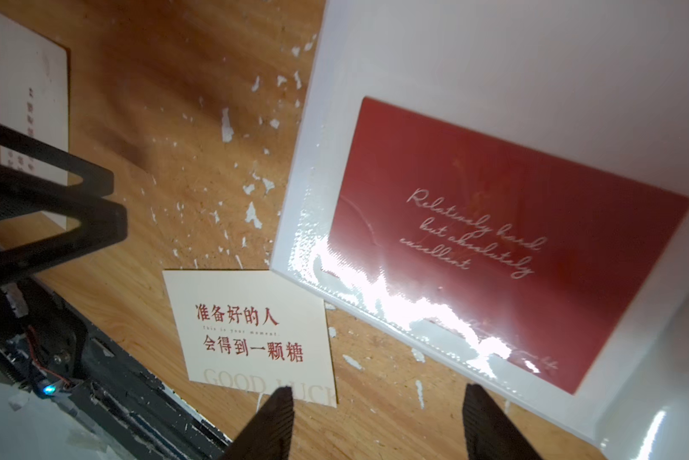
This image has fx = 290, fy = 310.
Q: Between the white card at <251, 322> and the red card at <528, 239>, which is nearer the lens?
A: red card
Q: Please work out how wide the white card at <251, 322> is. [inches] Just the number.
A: 3.8
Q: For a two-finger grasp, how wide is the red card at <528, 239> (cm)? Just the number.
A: 8.9
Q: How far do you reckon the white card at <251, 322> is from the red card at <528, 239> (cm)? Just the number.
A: 19.6
